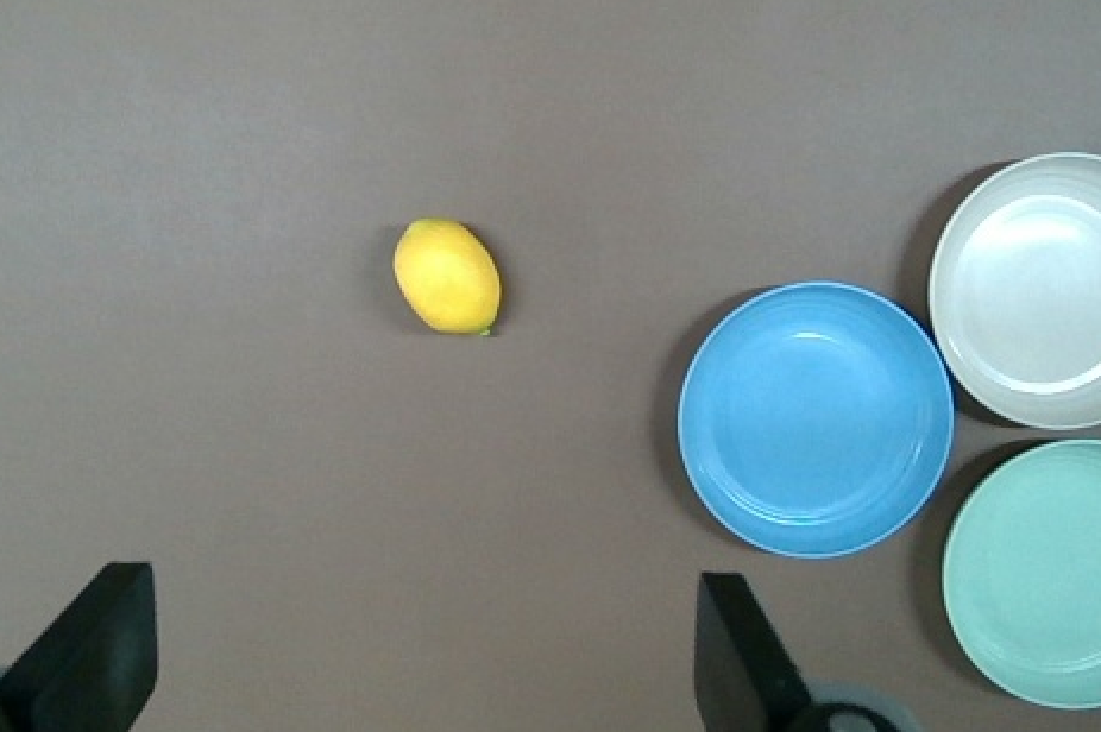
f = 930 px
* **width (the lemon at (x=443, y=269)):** 6.9 centimeters
